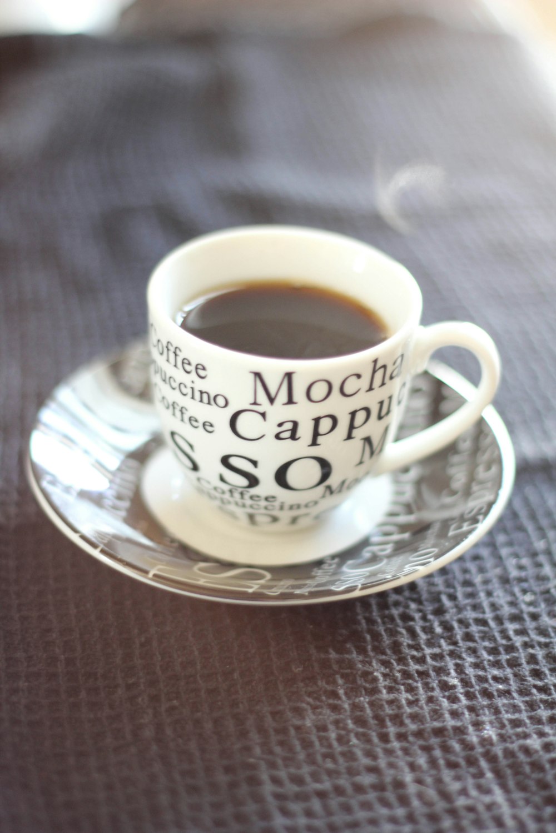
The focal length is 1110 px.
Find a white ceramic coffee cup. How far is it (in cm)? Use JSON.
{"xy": [295, 403], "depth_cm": 25.2}
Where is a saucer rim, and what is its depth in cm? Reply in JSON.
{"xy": [275, 601], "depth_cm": 25.0}
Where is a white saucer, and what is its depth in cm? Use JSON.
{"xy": [364, 542], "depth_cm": 28.2}
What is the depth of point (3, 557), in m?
0.278
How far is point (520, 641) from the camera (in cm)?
26.2
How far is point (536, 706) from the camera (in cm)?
24.9
